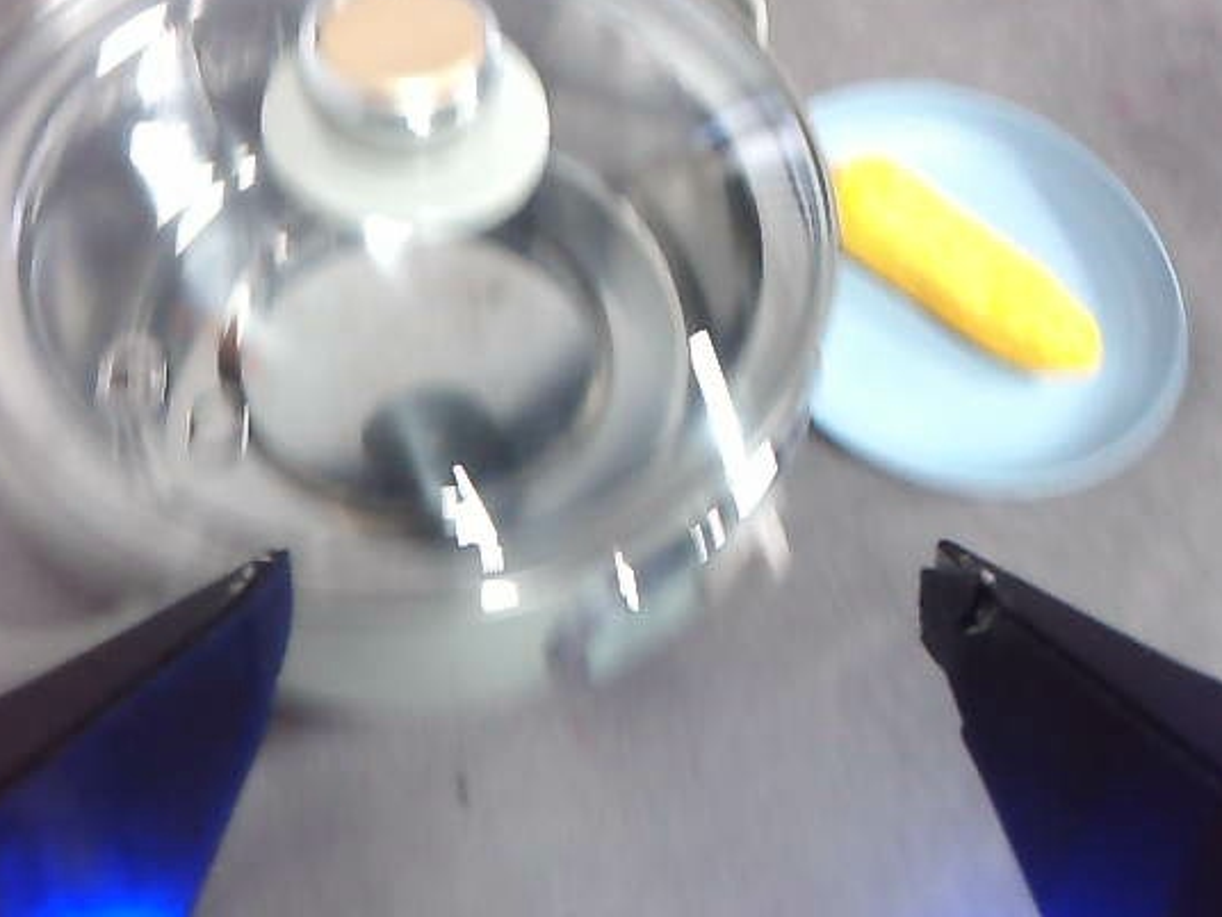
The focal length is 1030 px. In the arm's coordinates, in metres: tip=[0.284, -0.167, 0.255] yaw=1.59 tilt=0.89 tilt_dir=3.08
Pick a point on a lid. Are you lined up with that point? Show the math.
Lid: at (379, 231)
Where the gripper would land if lowered straight down: (538, 824)
Gap right in the image ~ -0.050 m
Gap up in the image ~ 0.116 m
Image right, in the arm's axes = (cos(yaw), sin(yaw)) = (cos(1.59), sin(1.59)) = (-0.019, 1.000)
Image up, in the arm's axes = (-sin(yaw), cos(yaw)) = (-1.000, -0.019)
Move = gap right * image right + gap up * image up = -0.050 * (-0.019, 1.000) + 0.116 * (-1.000, -0.019) = (-0.115, -0.052) m
New position = tip + move = (0.284, -0.167) + (-0.115, -0.052) = (0.169, -0.219) m
Distance to move = sqrt((-0.115)**2 + (-0.052)**2) = 0.126 m
Lined up (within 0.02 m)? 0.126 >= 0.02, so no
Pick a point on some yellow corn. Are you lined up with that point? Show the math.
Yellow corn: at (906, 231)
Where the gripper would land if lowered straight down: (538, 824)
Gap right in the image ~ 0.144 m
Gap up in the image ~ 0.224 m
Image right, in the arm's axes = (cos(yaw), sin(yaw)) = (cos(1.59), sin(1.59)) = (-0.019, 1.000)
Image up, in the arm's axes = (-sin(yaw), cos(yaw)) = (-1.000, -0.019)
Move = gap right * image right + gap up * image up = 0.144 * (-0.019, 1.000) + 0.224 * (-1.000, -0.019) = (-0.227, 0.140) m
New position = tip + move = (0.284, -0.167) + (-0.227, 0.140) = (0.057, -0.027) m
Distance to move = sqrt((-0.227)**2 + 0.140**2) = 0.267 m
Lined up (within 0.02 m)? 0.267 >= 0.02, so no
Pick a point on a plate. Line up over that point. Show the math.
Plate: at (910, 398)
Where the gripper would land if lowered straight down: (538, 824)
Gap right in the image ~ 0.149 m
Gap up in the image ~ 0.163 m
Image right, in the arm's axes = (cos(yaw), sin(yaw)) = (cos(1.59), sin(1.59)) = (-0.019, 1.000)
Image up, in the arm's axes = (-sin(yaw), cos(yaw)) = (-1.000, -0.019)
Move = gap right * image right + gap up * image up = 0.149 * (-0.019, 1.000) + 0.163 * (-1.000, -0.019) = (-0.166, 0.146) m
New position = tip + move = (0.284, -0.167) + (-0.166, 0.146) = (0.118, -0.021) m
Distance to move = sqrt((-0.166)**2 + 0.146**2) = 0.221 m
Lined up before the move (within 0.02 m)? 0.221 >= 0.02, so no
